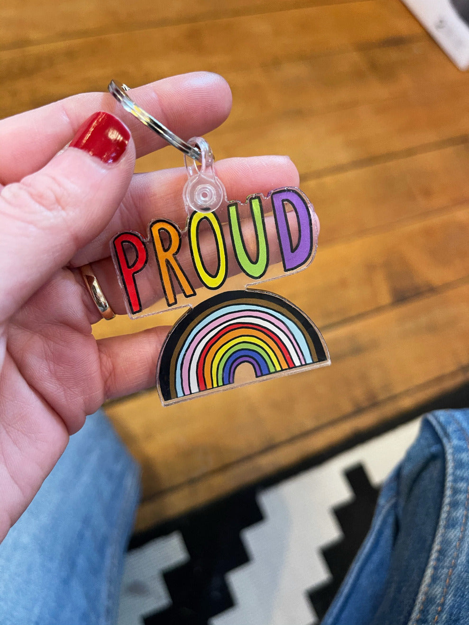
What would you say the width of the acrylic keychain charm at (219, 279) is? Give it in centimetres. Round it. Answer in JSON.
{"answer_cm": 5}
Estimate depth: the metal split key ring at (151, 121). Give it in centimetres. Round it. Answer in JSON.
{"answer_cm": 17}
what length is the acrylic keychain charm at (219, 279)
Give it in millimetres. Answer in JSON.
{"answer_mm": 85}
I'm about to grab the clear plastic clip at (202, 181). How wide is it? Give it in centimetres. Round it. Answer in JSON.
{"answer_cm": 1}
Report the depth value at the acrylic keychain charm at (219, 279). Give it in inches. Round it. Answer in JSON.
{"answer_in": 7}
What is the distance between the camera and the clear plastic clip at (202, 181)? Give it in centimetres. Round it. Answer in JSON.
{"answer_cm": 18}
